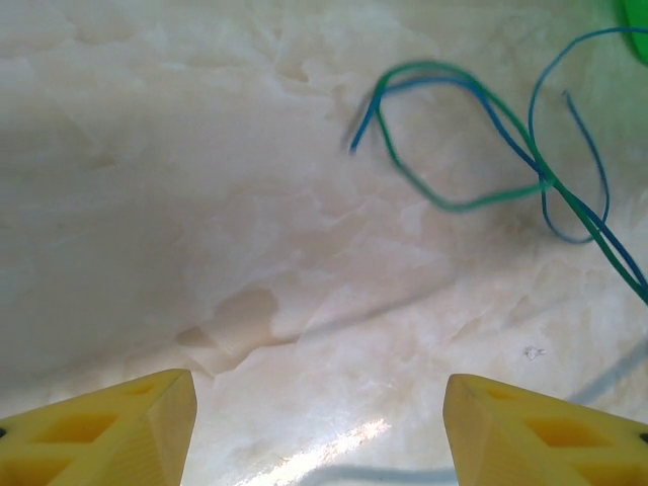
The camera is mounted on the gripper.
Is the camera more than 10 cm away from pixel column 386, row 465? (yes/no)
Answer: Yes.
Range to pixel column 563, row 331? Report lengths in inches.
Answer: 8.8 in.
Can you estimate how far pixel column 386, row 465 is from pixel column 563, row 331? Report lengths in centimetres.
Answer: 13.0 cm.
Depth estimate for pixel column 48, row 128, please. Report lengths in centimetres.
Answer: 13.1 cm.
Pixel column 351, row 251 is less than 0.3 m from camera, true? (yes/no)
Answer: Yes.
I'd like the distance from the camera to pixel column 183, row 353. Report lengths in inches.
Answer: 5.6 in.
